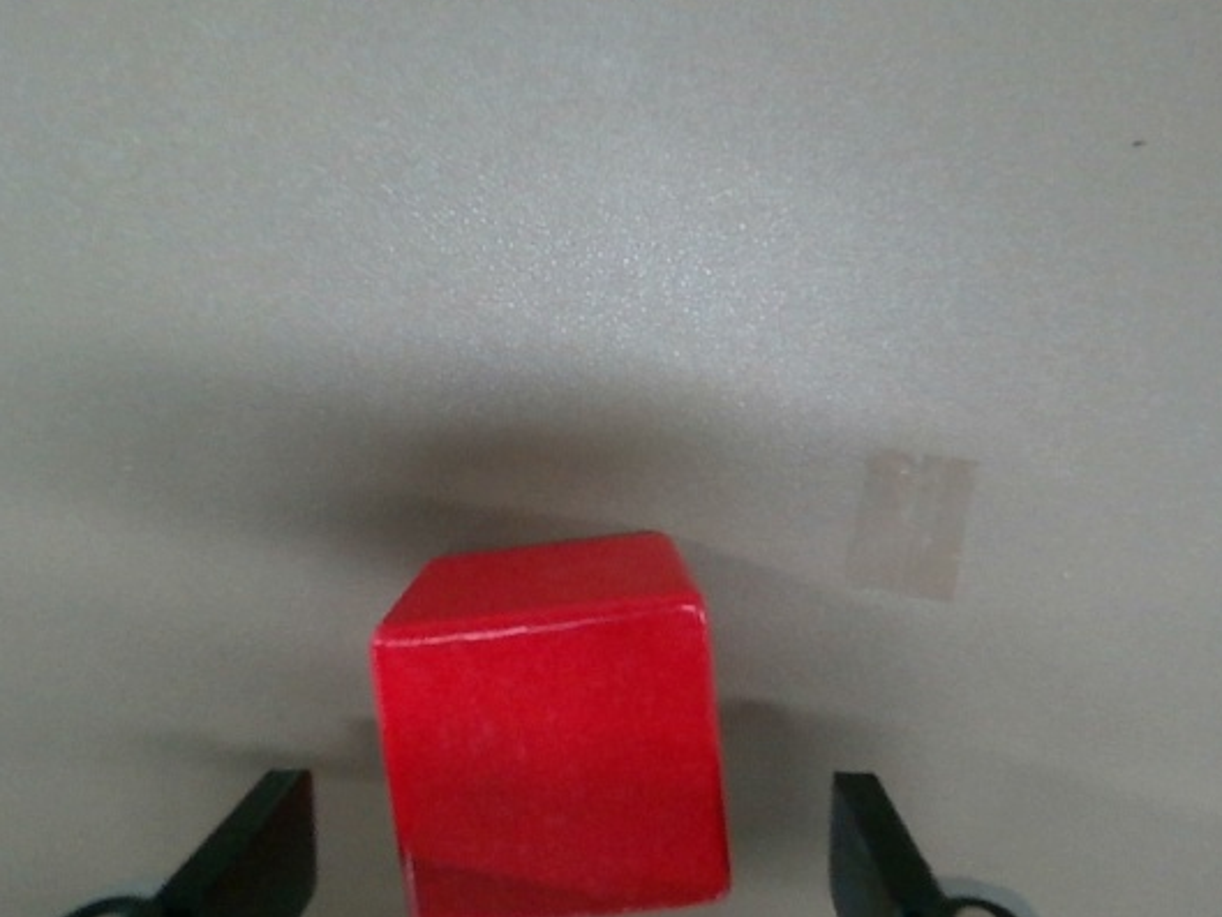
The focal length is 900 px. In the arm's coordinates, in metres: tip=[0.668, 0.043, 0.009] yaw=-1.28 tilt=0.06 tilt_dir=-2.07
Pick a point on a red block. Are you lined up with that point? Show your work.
Red block: at (550, 735)
Where the gripper would land: (574, 794)
Offset right in the picture ≈ -0.002 m
Offset up in the picture ≈ 0.027 m
Picture right, in the arm's axes = (cos(yaw), sin(yaw)) = (cos(-1.28), sin(-1.28)) = (0.287, -0.958)
Picture up, in the arm's axes = (-sin(yaw), cos(yaw)) = (0.958, 0.287)
Move = offset right × picture right + offset up × picture up = -0.002 × (0.287, -0.958) + 0.027 × (0.958, 0.287) = (0.025, 0.010) m
New position = tip + move = (0.668, 0.043) + (0.025, 0.010) = (0.693, 0.053) m
Distance to move = √(0.025² + 0.010²) = 0.027 m
Lined up (within 0.02 m)? 0.027 ≥ 0.02, so no
